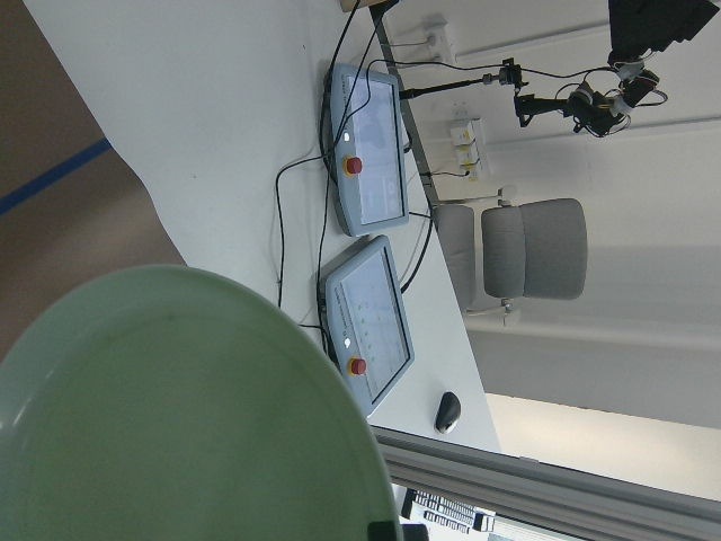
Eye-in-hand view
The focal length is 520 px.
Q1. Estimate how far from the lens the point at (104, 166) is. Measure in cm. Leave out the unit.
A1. 46.9

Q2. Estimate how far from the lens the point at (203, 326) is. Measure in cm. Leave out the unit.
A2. 23.0

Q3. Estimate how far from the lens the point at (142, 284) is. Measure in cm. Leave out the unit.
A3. 22.3

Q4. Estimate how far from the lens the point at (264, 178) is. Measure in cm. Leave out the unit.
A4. 78.4

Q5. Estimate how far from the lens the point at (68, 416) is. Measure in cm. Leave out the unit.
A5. 22.4

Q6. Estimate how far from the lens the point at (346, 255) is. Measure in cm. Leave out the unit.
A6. 96.8

